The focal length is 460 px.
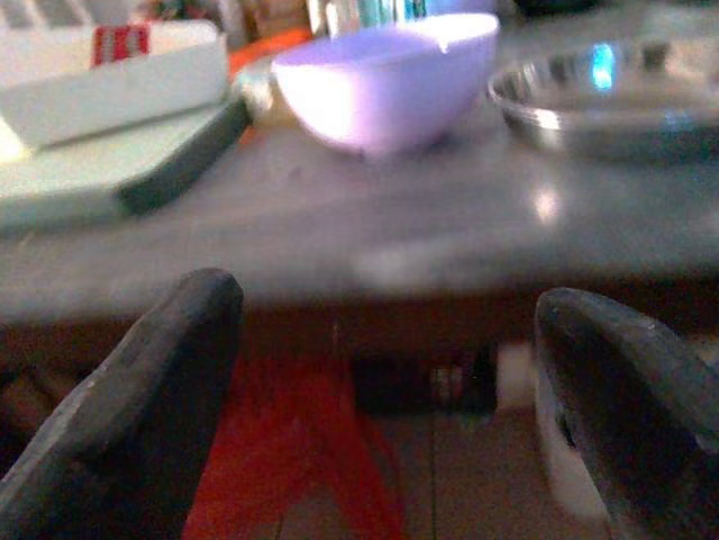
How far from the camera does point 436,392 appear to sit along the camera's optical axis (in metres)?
0.94

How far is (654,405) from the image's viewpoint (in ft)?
0.21

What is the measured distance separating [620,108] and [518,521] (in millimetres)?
747

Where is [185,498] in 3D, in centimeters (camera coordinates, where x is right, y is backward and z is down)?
(-2.8, -7.1, 3.6)

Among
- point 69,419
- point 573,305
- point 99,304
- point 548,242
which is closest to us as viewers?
point 69,419

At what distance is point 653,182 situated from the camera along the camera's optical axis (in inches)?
7.89

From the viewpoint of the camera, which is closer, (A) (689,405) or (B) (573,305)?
(A) (689,405)

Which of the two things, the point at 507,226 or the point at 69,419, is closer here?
the point at 69,419

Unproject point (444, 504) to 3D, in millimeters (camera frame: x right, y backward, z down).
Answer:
(143, -818, 426)

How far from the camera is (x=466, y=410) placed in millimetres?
948

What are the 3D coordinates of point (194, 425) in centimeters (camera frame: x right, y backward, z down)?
(-2.8, -7.4, 2.6)

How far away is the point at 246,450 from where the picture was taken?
443 mm

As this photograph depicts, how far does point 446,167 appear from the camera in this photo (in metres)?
0.25

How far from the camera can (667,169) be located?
0.21m

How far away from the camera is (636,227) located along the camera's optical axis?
177 millimetres

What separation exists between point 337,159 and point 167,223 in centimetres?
10.8

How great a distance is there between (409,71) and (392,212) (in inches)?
2.65

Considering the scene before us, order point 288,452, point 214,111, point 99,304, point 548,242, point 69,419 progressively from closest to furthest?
point 69,419 < point 548,242 < point 99,304 < point 214,111 < point 288,452

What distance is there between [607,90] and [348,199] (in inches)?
7.05

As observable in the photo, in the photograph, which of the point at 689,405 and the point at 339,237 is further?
the point at 339,237

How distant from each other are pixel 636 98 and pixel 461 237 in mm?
171

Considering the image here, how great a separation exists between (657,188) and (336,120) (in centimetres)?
15.8

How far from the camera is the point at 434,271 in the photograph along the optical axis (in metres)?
0.18
